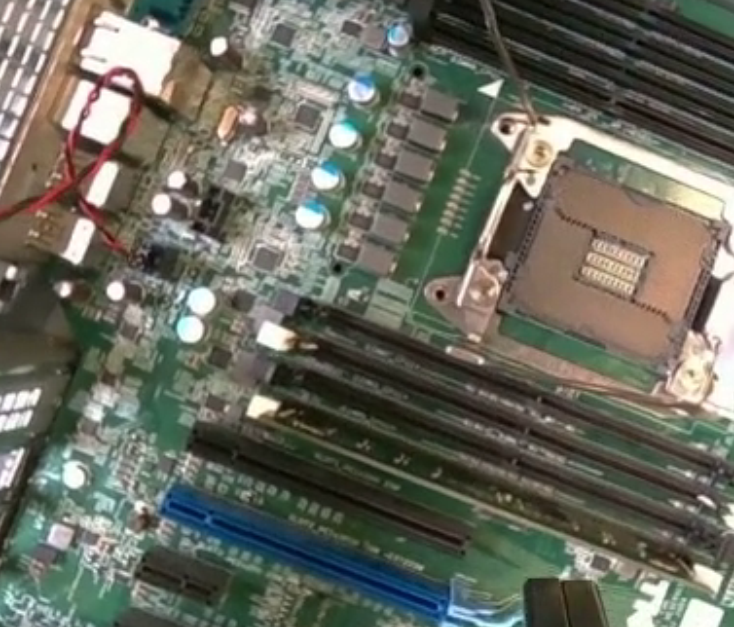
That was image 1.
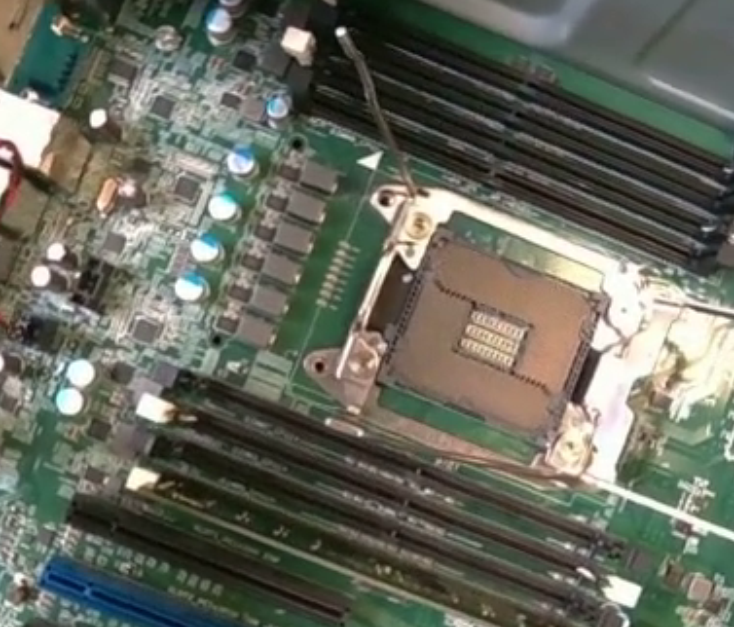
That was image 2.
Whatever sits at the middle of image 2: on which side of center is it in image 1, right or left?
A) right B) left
A) right
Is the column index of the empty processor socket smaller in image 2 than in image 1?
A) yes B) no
A) yes
